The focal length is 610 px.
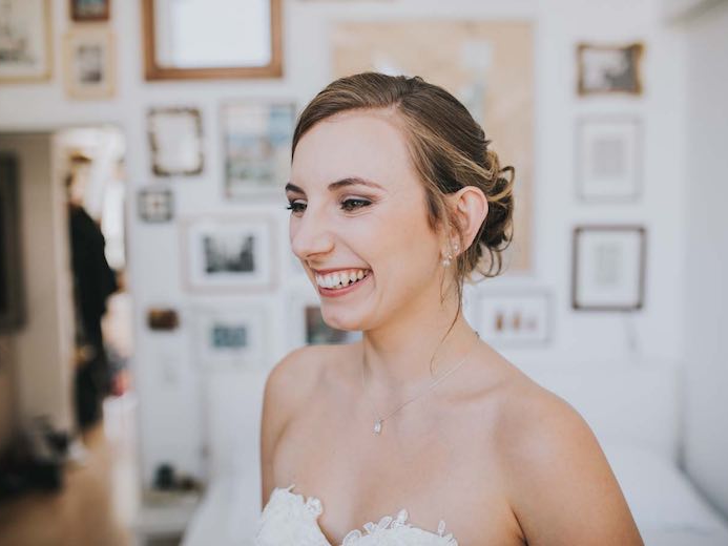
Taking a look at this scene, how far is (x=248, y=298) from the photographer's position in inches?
112

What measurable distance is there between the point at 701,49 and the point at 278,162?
185 cm

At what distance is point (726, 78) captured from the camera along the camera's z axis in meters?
2.33

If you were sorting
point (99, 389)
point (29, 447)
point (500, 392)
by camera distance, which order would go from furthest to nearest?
point (99, 389), point (29, 447), point (500, 392)

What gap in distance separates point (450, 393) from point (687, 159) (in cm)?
213

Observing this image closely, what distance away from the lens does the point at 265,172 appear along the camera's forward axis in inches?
109

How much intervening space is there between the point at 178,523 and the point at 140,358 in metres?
0.77

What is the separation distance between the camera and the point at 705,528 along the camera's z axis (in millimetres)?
2125

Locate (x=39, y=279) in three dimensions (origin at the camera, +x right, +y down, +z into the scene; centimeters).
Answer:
(-249, 5, 466)

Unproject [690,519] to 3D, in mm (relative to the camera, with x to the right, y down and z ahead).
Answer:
(1161, 875, 2169)

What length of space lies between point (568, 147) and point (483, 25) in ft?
2.18

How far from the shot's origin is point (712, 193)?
2.46 metres

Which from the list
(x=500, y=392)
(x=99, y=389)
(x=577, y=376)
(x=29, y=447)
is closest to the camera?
(x=500, y=392)

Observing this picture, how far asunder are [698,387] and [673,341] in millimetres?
263

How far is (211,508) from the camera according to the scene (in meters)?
2.46

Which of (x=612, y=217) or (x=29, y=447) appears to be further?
(x=29, y=447)

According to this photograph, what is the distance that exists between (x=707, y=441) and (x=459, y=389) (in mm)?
1910

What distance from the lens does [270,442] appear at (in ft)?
4.63

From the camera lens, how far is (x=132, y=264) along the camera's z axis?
9.18ft

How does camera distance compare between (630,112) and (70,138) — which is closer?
(630,112)

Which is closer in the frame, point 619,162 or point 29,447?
point 619,162

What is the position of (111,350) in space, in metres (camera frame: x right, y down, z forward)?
(-2.46, 0.75, 5.92)

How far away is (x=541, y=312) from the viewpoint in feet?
9.21
